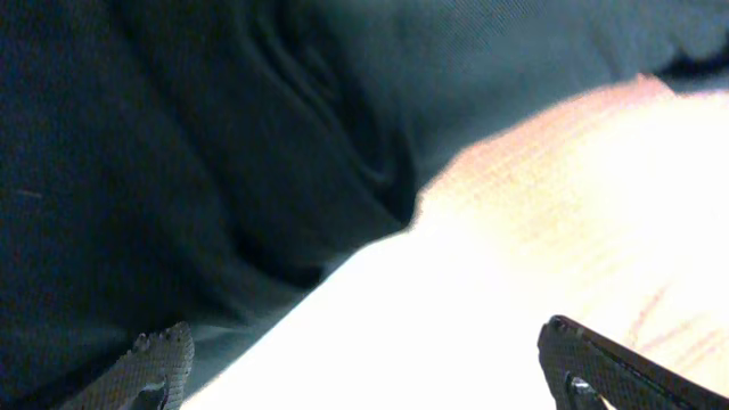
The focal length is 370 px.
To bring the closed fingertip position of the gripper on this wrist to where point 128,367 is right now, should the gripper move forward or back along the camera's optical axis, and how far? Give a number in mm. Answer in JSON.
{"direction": "back", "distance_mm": 24}

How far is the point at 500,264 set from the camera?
179 mm

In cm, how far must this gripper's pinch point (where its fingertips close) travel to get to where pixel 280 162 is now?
6.5

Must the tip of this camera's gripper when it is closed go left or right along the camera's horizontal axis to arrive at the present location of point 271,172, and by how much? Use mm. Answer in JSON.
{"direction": "left", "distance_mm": 32}

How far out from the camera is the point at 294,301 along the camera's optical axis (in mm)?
145

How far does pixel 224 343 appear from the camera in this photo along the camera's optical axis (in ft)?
0.466

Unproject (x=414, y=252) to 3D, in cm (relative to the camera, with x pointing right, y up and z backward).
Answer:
(2.0, -2.1, -16.3)

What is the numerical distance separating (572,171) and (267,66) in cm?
14.9

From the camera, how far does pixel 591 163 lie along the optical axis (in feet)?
0.605

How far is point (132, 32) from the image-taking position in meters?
0.114

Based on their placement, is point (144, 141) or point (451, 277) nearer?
point (144, 141)

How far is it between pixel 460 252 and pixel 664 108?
0.136 m

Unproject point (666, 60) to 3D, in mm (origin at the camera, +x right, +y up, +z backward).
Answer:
(135, 65, -165)

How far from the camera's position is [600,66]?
0.149 m

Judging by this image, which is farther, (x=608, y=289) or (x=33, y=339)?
(x=608, y=289)

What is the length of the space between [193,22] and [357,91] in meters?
0.056

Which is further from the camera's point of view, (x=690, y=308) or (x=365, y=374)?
(x=690, y=308)

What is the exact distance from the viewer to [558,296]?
0.194 meters

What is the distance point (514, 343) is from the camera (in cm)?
19.1

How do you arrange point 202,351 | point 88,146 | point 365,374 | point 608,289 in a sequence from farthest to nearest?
point 608,289 → point 365,374 → point 202,351 → point 88,146

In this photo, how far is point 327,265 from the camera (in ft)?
0.483

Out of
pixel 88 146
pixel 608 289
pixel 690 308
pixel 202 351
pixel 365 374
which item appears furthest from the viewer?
pixel 690 308

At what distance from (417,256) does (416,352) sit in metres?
0.047

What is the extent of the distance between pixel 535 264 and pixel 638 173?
0.076 meters

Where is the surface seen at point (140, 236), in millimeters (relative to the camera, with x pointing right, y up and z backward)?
(-77, -10, -125)

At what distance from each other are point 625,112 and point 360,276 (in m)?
0.157

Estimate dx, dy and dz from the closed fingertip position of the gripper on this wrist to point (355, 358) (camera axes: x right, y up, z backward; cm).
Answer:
(-0.4, -3.4, -6.9)
